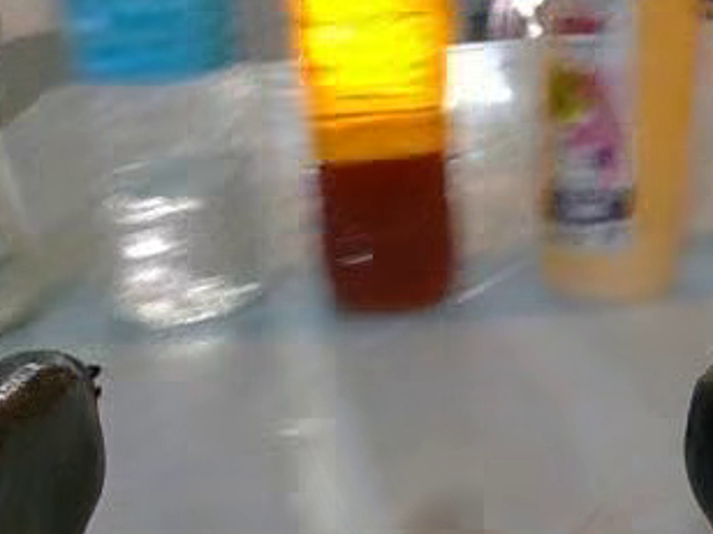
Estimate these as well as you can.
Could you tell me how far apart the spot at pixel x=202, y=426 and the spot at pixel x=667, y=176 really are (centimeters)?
About 18.3 cm.

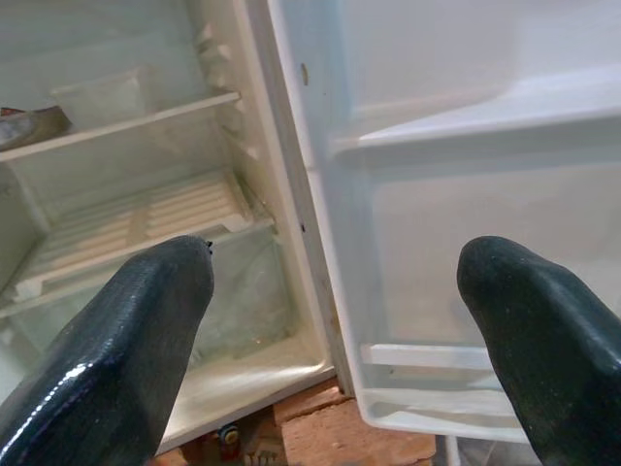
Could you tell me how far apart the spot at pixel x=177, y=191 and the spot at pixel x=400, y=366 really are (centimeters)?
About 47.8 cm.

